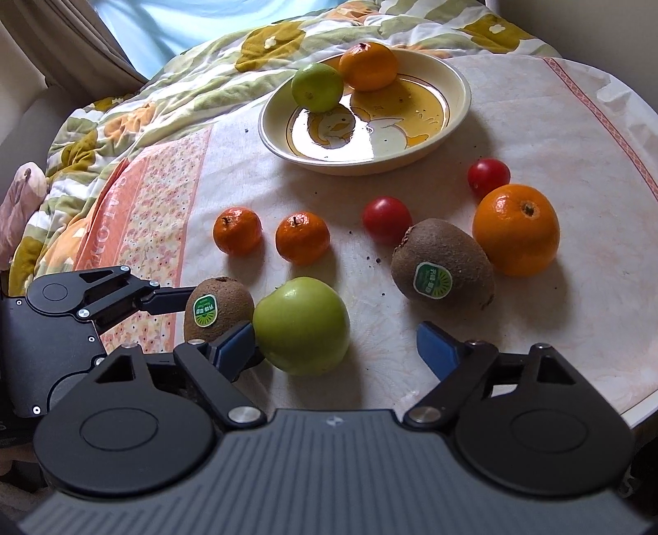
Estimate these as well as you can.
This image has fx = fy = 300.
[INFO] the green apple located at (302,325) distance to camera (cm): 12.8
[INFO] closer one (the large orange located at (516,229), the quilt located at (165,91)): large orange
[INFO] the green apple located at (302,325) → the large orange located at (516,229) length (cm): 12.5
[INFO] front-most of the surface at (190,301), the surface at (496,359): surface at (496,359)
[INFO] the surface at (354,109) observed depth (cm): 28.6
[INFO] camera range to the surface at (517,138) (cm): 22.7
[INFO] range to the surface at (524,212) (cm): 14.9
